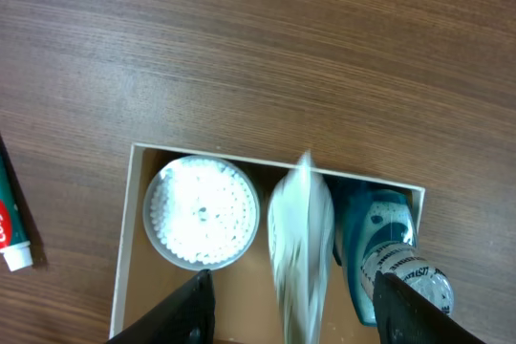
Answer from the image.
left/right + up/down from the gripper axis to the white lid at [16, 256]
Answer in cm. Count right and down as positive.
[-25.9, 11.4]
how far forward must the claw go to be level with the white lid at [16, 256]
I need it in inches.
5.8
